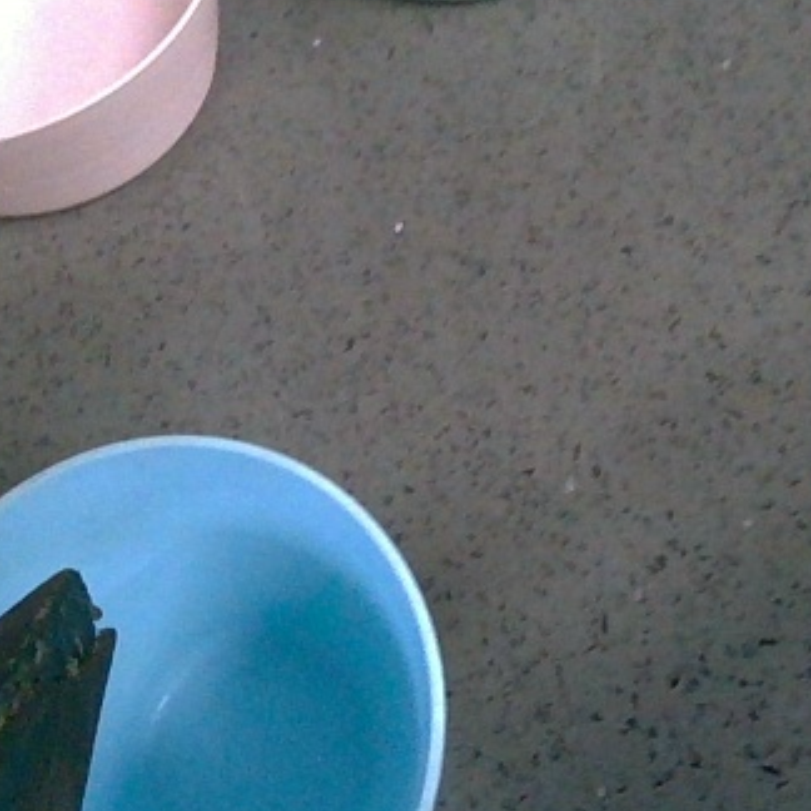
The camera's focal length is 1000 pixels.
Can you tell how far the blue cup at [266, 759] is from the camera, in millimeters?
202
In the wrist cam, what up/down offset separates the end effector's pointing axis from the blue cup at [266, 759], in millimeters?
down: 100
What's the horizontal offset of the blue cup at [266, 759] from the tool tip in this view, in millimeters?
left: 36
